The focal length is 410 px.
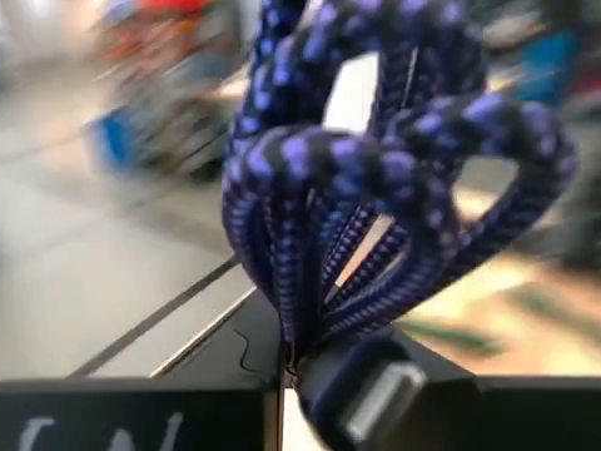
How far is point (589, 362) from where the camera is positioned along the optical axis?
0.481 metres

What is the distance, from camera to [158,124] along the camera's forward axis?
10.061ft

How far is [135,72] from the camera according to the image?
293.5 centimetres

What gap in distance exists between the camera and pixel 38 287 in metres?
2.048

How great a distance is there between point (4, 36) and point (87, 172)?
5.849ft

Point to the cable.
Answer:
(362,188)

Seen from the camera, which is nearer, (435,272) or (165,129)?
(435,272)

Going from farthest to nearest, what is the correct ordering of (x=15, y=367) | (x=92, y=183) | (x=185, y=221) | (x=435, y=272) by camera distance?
(x=92, y=183) > (x=185, y=221) > (x=15, y=367) > (x=435, y=272)

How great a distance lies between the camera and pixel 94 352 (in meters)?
1.640

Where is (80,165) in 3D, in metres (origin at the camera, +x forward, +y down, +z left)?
(3.609, -0.557, 2.050)

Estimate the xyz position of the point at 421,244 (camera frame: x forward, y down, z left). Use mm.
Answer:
(65, 3, -19)

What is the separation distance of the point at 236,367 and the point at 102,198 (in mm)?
3332

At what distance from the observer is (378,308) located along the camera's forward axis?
0.247ft

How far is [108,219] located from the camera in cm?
270.2

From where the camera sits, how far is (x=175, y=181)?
3.252 meters

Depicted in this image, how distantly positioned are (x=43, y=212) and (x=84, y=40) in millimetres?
2121

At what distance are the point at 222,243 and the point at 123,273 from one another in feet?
1.916

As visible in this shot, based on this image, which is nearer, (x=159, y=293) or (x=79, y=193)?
(x=159, y=293)
